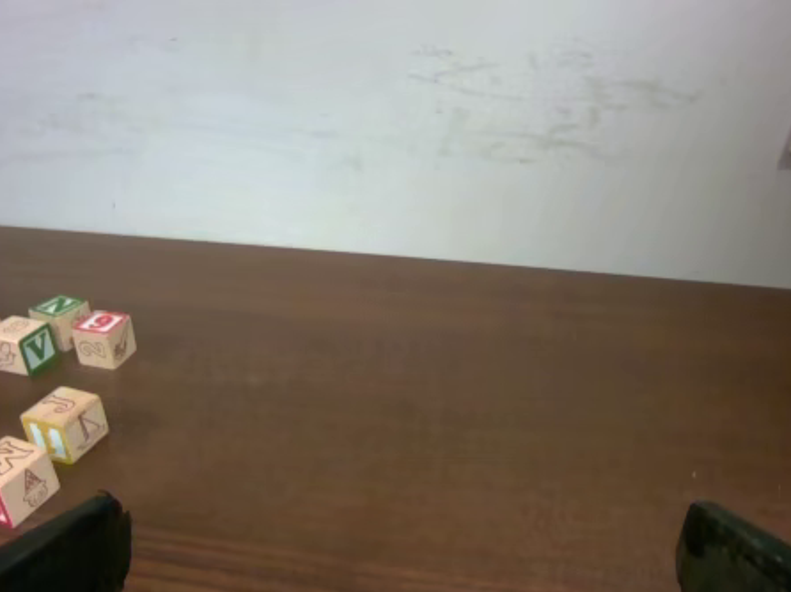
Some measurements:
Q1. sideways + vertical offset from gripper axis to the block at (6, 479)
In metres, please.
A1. 0.202 metres to the left, 0.124 metres down

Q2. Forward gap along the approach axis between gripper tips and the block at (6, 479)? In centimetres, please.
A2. 15.6 centimetres

